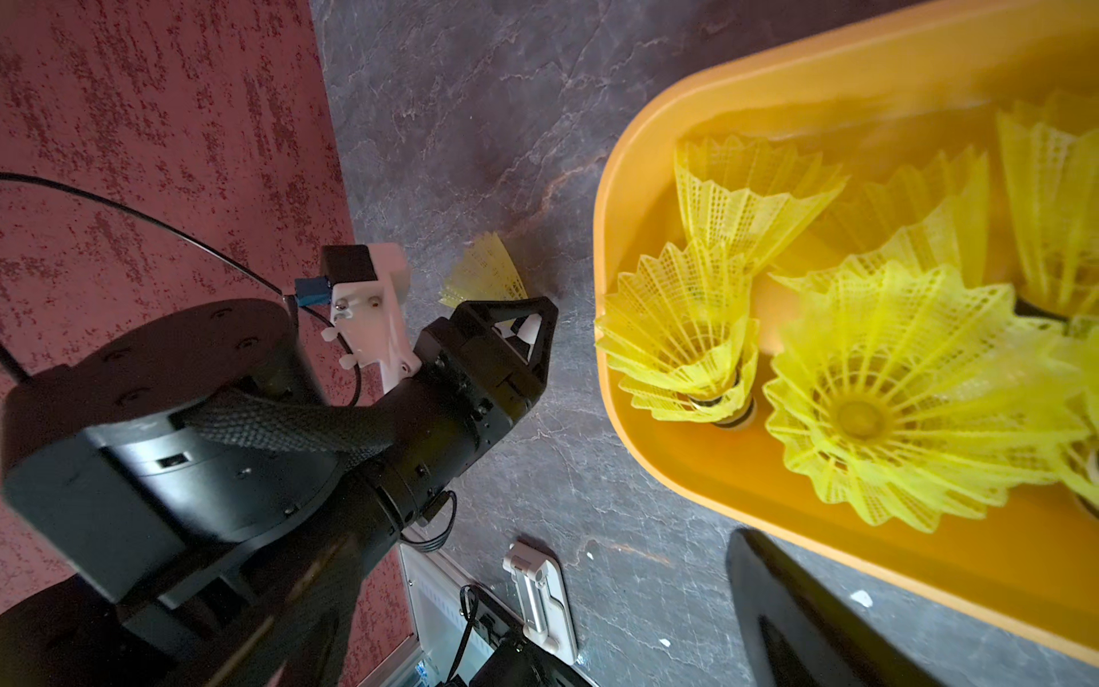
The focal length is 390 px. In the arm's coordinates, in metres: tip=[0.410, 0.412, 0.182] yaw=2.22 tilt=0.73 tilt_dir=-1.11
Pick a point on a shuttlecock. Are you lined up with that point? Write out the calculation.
Shuttlecock: at (917, 394)
Going straight down, the gripper lands at: (696, 404)
Offset right in the image ≈ 0.065 m
Offset up in the image ≈ 0.020 m
Image right, in the arm's axes = (cos(yaw), sin(yaw)) = (cos(2.22), sin(2.22)) = (-0.605, 0.797)
Image up, in the arm's axes = (-sin(yaw), cos(yaw)) = (-0.797, -0.605)
Move = offset right × image right + offset up × image up = 0.065 × (-0.605, 0.797) + 0.020 × (-0.797, -0.605) = (-0.055, 0.040) m
Target = tip + move = (0.410, 0.412) + (-0.055, 0.040) = (0.355, 0.452) m
Length of the move = √((-0.055)² + 0.040²) = 0.068 m
Lined up (within 0.02 m)? 0.068 ≥ 0.02, so no
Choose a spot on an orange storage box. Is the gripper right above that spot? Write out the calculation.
Orange storage box: at (890, 89)
Going straight down, the gripper lands at: (696, 404)
Offset right in the image ≈ 0.036 m
Offset up in the image ≈ 0.111 m
Image right, in the arm's axes = (cos(yaw), sin(yaw)) = (cos(2.22), sin(2.22)) = (-0.605, 0.797)
Image up, in the arm's axes = (-sin(yaw), cos(yaw)) = (-0.797, -0.605)
Move = offset right × image right + offset up × image up = 0.036 × (-0.605, 0.797) + 0.111 × (-0.797, -0.605) = (-0.110, -0.038) m
Target = tip + move = (0.410, 0.412) + (-0.110, -0.038) = (0.300, 0.374) m
Length of the move = √((-0.110)² + (-0.038)²) = 0.116 m
Lined up (within 0.02 m)? 0.116 ≥ 0.02, so no
